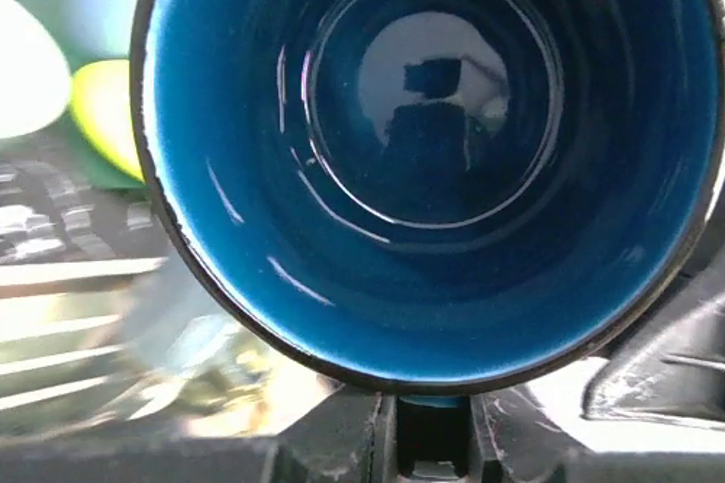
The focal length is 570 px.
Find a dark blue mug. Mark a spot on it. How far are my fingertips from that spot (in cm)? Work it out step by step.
Where the fingertips would meet: pixel (438, 353), depth ≈ 14.9 cm
Dark blue mug: pixel (432, 144), depth ≈ 14.7 cm
Forward = object depth − fingertip depth = 14.7 − 14.9 = -0.2 cm
Right of the fingertips ≈ -0.1 cm
Down from the fingertips ≈ -5.4 cm
Distance = √(forward² + right² + down²) = √((-0.2)² + (-0.1)² + (-5.4)²) = 5.4 cm
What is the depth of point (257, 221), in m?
0.108
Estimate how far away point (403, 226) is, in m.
0.144
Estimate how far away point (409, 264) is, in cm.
13.1
